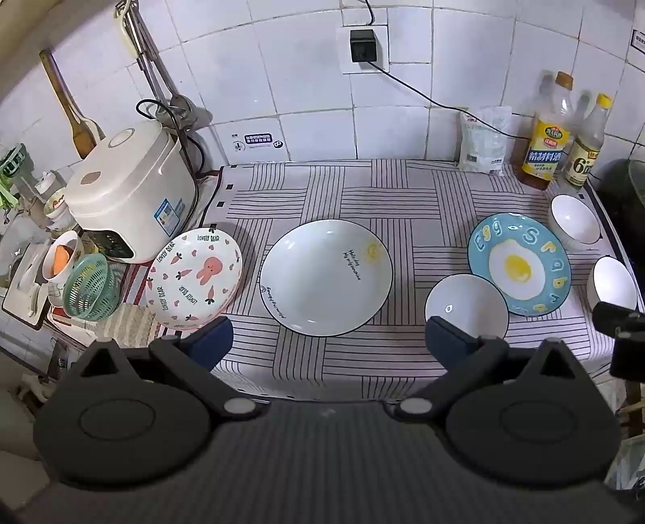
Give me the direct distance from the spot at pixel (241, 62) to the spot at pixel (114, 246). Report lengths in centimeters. It's about 39.8cm.
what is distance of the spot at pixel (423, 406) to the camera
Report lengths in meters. 0.059m, roughly.
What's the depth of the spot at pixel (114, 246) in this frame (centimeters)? Estimated at 44.8cm.
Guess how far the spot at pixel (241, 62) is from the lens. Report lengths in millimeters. The depth is 445mm.
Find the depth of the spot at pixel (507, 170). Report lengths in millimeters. The camera is 549mm from the spot at pixel (507, 170).
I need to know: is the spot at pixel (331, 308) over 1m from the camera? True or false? false
